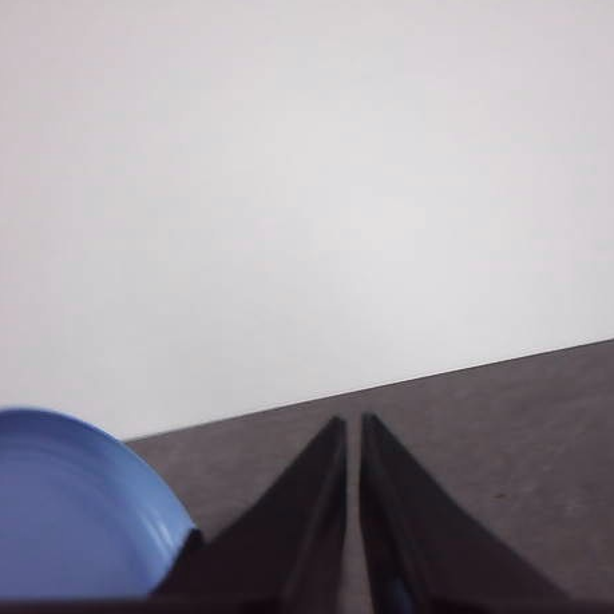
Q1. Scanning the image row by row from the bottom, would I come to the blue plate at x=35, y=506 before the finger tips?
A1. yes

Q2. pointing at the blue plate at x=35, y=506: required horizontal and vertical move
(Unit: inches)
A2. left 7.4 in; down 7.0 in

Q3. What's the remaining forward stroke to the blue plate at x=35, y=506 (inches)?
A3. around 7.4 in

